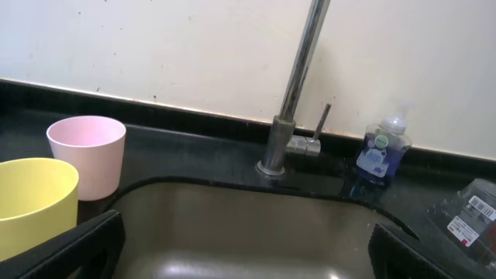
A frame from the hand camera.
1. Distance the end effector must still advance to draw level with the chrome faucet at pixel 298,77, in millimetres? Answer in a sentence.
In the gripper's forward direction, the gap from the tips to the chrome faucet at pixel 298,77 measures 288 mm.
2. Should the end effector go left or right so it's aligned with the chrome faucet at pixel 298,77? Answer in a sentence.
Horizontally, the chrome faucet at pixel 298,77 is offset from the gripper to the right.
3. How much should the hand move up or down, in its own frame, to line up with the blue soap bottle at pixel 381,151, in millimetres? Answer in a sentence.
For the arm to point straight at the blue soap bottle at pixel 381,151, its up/down shift in the gripper's frame is 146 mm down.
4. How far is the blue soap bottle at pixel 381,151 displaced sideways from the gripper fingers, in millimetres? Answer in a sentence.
Taken left-right from the claw, the blue soap bottle at pixel 381,151 is located 225 mm to the right.
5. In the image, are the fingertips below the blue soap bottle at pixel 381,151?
Yes.
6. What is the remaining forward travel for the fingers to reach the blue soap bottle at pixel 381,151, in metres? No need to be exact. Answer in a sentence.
Measured along the approach axis, the fingertips are short of the blue soap bottle at pixel 381,151 by 0.31 m.
